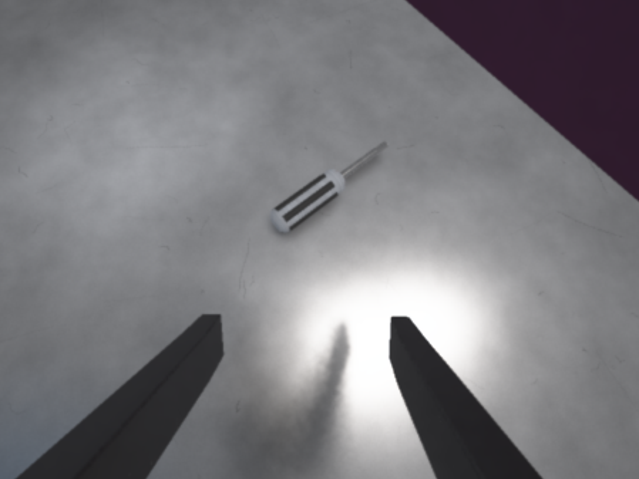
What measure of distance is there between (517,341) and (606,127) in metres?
0.530

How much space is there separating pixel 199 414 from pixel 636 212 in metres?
0.331

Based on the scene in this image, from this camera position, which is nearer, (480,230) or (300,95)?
(480,230)

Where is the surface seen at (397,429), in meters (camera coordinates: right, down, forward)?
(0.045, 0.109, 0.191)

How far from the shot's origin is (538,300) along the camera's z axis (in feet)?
0.720

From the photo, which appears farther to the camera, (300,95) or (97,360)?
(300,95)

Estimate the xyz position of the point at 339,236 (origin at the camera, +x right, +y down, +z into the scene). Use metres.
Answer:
(0.014, -0.002, 0.223)

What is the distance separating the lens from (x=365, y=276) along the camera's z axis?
0.216 m

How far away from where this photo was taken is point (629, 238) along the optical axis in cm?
23.8

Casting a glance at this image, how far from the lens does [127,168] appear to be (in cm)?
22.7

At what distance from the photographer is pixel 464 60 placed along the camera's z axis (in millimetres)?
277

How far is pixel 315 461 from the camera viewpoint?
0.603 ft

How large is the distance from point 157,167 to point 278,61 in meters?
0.129

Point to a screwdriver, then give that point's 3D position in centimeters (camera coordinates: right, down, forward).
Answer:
(316,194), at (-0.2, -3.0, 21.0)

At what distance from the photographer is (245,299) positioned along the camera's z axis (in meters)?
0.206

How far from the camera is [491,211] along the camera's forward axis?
23.6 cm

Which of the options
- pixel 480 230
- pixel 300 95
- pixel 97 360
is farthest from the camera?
pixel 300 95

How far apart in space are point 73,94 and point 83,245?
4.81 inches
